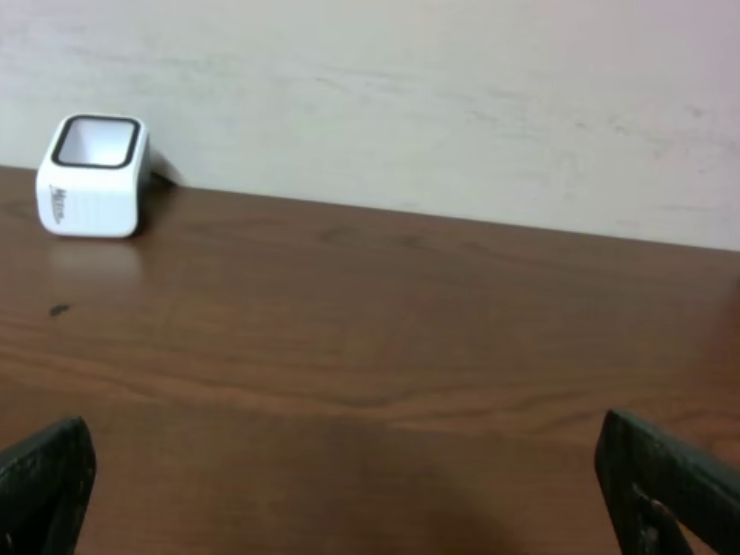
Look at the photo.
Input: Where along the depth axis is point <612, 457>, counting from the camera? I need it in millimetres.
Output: Approx. 95 mm.
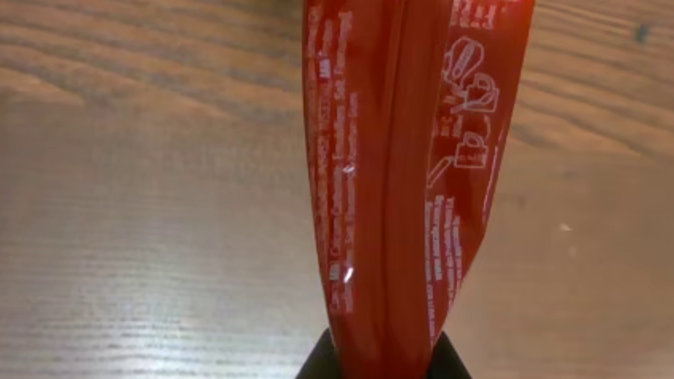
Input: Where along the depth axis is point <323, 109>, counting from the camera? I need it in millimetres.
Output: Approx. 73 mm.
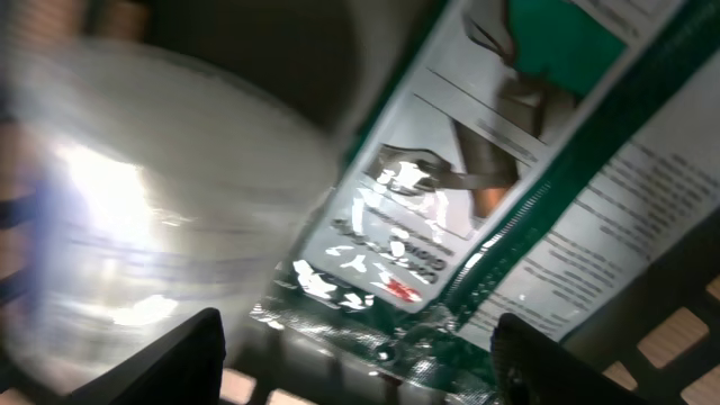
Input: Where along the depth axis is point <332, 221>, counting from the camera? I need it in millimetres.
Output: Approx. 152 mm.
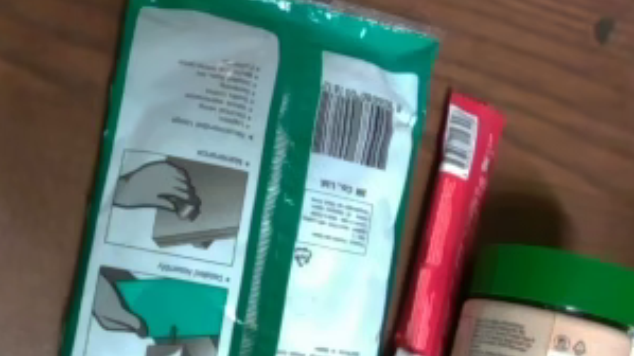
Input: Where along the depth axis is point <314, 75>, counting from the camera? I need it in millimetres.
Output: Approx. 298 mm.
